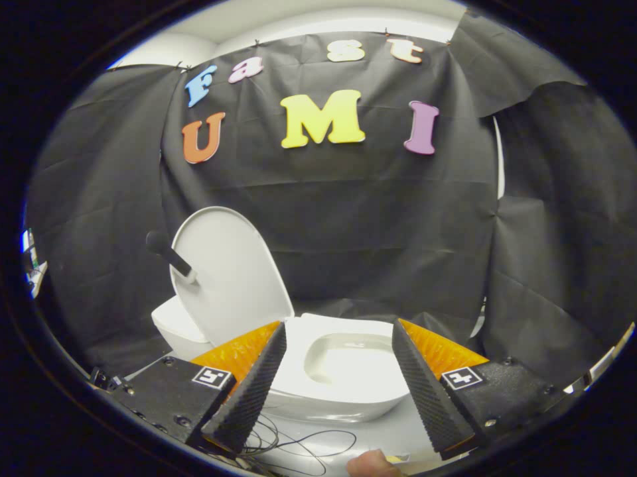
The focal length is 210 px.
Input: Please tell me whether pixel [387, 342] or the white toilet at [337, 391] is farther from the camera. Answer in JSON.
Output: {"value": "pixel [387, 342]"}
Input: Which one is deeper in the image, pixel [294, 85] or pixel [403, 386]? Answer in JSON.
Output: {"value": "pixel [294, 85]"}
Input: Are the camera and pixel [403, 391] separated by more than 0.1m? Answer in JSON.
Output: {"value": true}
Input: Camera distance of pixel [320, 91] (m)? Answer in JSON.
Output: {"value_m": 0.804}
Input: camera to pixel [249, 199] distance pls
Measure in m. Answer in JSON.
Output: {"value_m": 1.060}
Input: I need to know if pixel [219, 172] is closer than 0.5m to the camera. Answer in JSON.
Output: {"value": false}
